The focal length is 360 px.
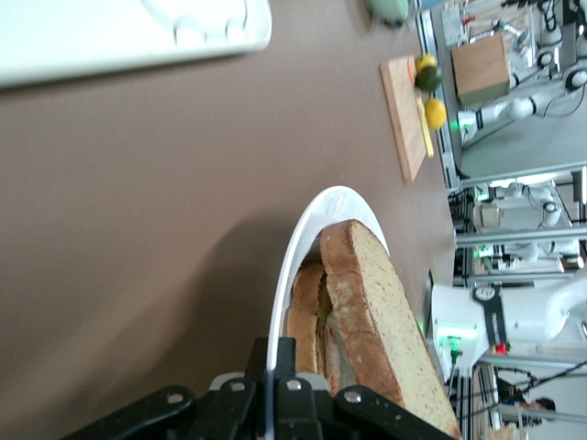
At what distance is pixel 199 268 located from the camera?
0.212m

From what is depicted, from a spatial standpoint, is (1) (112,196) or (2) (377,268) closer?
(1) (112,196)

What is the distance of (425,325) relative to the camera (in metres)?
0.756

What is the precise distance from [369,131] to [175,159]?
40.8 centimetres

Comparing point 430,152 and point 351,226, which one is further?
point 430,152

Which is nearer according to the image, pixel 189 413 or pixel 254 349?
pixel 189 413

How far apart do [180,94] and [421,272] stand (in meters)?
0.684

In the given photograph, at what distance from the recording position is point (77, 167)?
0.156 metres

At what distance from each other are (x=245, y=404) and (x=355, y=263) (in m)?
0.090

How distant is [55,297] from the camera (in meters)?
0.142

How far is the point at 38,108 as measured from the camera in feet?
0.476

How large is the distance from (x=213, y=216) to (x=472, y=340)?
707 mm

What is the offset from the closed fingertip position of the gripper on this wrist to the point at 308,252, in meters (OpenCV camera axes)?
(0.017, -0.046, 0.036)

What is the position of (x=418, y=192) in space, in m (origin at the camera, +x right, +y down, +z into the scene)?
(0.291, -0.074, 0.846)

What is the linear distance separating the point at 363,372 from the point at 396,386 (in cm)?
1.5

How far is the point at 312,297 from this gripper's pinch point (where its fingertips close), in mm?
38

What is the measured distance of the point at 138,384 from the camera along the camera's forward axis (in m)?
0.169

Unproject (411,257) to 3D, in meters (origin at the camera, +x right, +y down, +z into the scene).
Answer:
(0.228, 0.065, 0.703)

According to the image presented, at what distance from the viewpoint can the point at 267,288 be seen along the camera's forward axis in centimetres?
27.0

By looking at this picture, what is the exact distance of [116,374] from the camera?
16.0 centimetres

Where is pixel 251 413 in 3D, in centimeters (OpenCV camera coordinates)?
(-1.4, 6.1, 11.3)

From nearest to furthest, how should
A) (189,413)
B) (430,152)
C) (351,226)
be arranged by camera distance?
(189,413), (351,226), (430,152)

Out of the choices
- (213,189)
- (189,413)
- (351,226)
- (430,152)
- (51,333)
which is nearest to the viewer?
(189,413)

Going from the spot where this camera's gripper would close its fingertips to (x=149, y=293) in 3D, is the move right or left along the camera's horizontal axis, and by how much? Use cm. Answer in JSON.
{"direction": "left", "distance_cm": 6.5}

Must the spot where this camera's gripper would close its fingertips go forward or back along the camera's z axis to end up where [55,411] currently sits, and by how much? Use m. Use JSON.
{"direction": "back", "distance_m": 0.027}

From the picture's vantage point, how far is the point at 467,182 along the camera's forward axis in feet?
6.402

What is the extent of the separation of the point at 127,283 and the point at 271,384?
0.290ft
